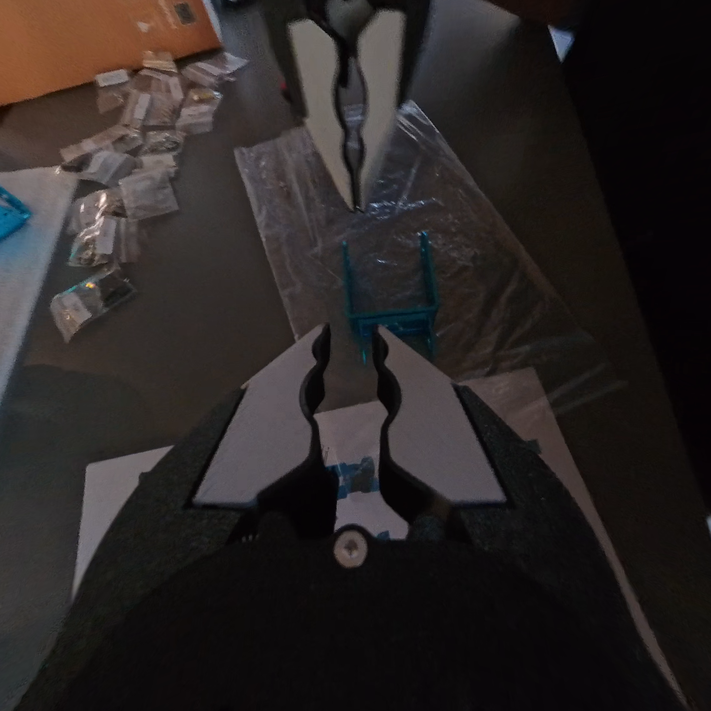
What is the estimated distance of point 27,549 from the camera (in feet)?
0.57

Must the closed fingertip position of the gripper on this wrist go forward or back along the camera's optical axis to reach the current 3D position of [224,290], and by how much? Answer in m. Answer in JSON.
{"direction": "forward", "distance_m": 0.073}

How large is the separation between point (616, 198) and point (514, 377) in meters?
0.16

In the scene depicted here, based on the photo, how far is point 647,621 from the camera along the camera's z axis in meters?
0.14

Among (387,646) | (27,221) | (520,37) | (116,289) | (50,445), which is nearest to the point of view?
(387,646)

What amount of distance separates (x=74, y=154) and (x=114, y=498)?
31.5 cm

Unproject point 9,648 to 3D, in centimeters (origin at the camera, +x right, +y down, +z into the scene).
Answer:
(-18.3, 15.5, 15.8)

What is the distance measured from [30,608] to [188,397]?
0.13 meters

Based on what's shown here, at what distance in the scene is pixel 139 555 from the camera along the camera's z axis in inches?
2.12

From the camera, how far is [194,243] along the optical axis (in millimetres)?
244

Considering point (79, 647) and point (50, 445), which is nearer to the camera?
point (79, 647)

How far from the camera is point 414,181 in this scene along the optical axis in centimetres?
24.7

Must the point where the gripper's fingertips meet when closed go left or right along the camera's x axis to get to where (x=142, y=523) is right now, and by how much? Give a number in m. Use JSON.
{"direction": "left", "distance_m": 0.042}

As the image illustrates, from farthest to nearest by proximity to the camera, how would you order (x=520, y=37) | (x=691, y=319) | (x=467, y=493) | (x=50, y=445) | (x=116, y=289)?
(x=520, y=37) → (x=116, y=289) → (x=50, y=445) → (x=691, y=319) → (x=467, y=493)

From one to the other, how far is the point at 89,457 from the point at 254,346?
0.405 ft

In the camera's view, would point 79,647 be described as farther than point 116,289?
No

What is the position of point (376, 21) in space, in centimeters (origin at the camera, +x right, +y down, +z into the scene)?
(1.1, -18.0, 16.0)

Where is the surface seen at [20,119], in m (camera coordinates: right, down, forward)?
(-0.361, -0.255, 0.322)

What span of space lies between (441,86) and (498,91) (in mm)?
53

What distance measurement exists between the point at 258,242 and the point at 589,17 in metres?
0.32

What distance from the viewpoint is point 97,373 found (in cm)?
21.0

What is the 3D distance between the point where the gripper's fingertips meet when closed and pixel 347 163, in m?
0.13

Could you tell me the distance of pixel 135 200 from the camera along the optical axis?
0.26 m

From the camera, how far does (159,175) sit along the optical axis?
0.27m

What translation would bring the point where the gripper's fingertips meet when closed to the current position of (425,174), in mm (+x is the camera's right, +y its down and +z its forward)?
(58, -137, 96)

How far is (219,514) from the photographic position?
60mm

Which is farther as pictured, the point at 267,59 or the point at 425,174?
the point at 267,59
